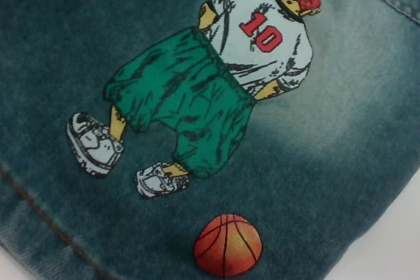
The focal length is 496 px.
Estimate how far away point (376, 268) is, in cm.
24.0
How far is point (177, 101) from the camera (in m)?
0.22
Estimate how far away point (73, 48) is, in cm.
20.1
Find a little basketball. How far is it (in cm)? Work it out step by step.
Location: (228, 245)
Edges: (204, 270), (251, 224)
Apparent span = sqrt((251 - 204)^2 + (270 - 224)^2) = 66 px
Real span: about 2.9 cm
Distance from the camera = focal length * real span / apparent span = 496 * 2.9 / 66 = 21.8 cm
